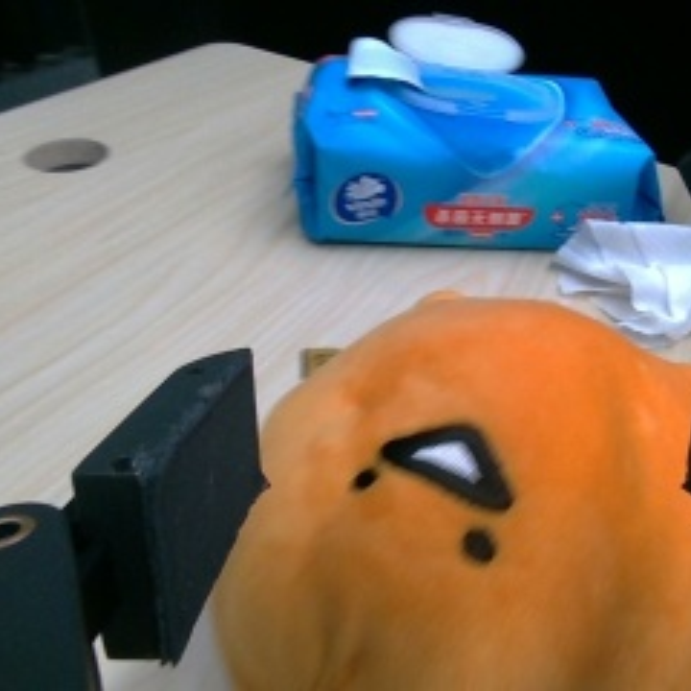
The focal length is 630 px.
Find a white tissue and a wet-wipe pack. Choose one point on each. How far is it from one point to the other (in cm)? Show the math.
White tissue: pixel (663, 274), depth ~ 31.5 cm
Wet-wipe pack: pixel (453, 156), depth ~ 32.0 cm
Offset across the image ~ 12.2 cm
Depth offset = 32.0 - 31.5 = 0.5 cm
Straight-line distance = sqrt(offset across the image**2 + depth offset**2) = sqrt(12.2**2 + 0.5**2) = 12.2 cm
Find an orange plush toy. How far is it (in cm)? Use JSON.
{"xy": [482, 548], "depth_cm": 11.0}
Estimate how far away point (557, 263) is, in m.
0.354
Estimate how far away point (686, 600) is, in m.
0.121
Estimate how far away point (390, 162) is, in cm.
31.8
